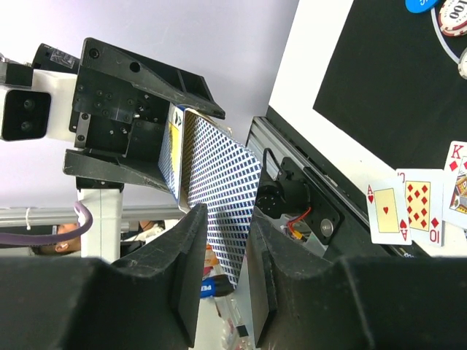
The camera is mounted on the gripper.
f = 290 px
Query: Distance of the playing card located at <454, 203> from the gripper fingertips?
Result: 289 mm in a straight line.
